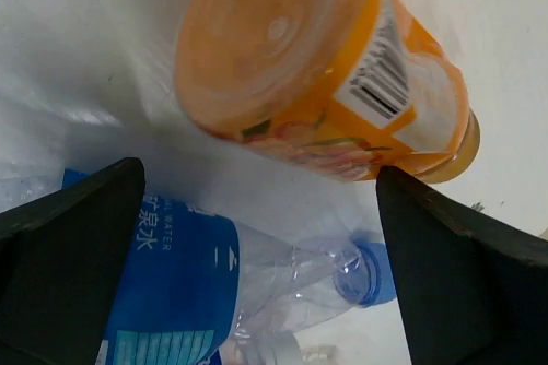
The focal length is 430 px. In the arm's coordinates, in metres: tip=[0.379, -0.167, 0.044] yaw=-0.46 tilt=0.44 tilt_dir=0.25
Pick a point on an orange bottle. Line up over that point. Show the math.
Orange bottle: pixel (318, 55)
Where the gripper would land: (235, 126)
Gap right in the image ≈ 0.002 m
Gap up in the image ≈ 0.060 m
Image right, in the arm's axes = (cos(yaw), sin(yaw)) = (cos(-0.46), sin(-0.46)) = (0.896, -0.444)
Image up, in the arm's axes = (-sin(yaw), cos(yaw)) = (0.444, 0.896)
Move = gap right × image right + gap up × image up = 0.002 × (0.896, -0.444) + 0.060 × (0.444, 0.896) = (0.028, 0.053) m
New position = tip + move = (0.379, -0.167) + (0.028, 0.053) = (0.407, -0.114) m
Distance to move = √(0.028² + 0.053²) = 0.060 m
Already lined up (within 0.02 m)? 0.060 ≥ 0.02, so no
